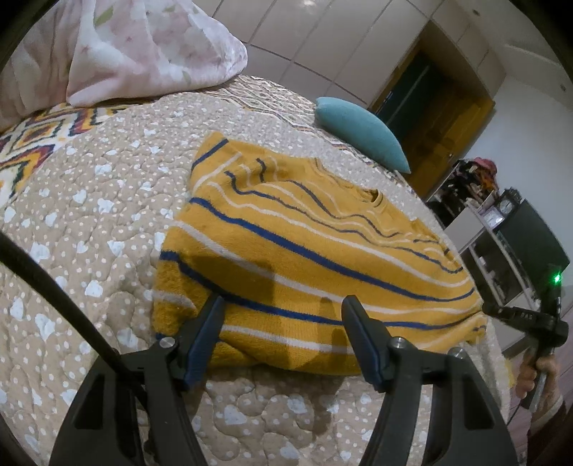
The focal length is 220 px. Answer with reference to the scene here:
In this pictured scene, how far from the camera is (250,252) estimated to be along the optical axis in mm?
120

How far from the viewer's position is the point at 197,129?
0.860ft

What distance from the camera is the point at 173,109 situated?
27.8 centimetres

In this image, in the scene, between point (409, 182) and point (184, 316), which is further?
point (409, 182)

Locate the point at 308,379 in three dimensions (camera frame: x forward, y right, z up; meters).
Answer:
(0.116, 0.015, -0.086)

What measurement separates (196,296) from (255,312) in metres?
0.031

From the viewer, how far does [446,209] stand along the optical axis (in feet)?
5.999

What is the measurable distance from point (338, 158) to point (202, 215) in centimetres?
42.9

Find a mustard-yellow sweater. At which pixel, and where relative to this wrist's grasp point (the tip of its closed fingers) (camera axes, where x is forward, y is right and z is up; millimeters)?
[314, 258], offset (3, 19, 24)

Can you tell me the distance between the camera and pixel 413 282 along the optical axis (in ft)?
0.529

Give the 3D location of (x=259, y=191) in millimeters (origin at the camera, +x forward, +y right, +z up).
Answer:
(168, -18, 38)

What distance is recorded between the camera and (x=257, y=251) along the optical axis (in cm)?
12.2

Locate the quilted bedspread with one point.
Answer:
[90,222]

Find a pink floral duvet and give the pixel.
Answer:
[136, 50]

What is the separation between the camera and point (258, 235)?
0.127 metres

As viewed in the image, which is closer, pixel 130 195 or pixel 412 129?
pixel 130 195

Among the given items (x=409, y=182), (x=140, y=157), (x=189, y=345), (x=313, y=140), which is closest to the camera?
(x=189, y=345)

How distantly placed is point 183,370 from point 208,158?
0.607ft

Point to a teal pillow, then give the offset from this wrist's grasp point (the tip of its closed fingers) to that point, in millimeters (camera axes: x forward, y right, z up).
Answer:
(362, 139), offset (553, 279, 390)

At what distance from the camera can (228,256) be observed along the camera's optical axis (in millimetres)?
115

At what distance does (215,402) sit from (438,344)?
0.575 feet
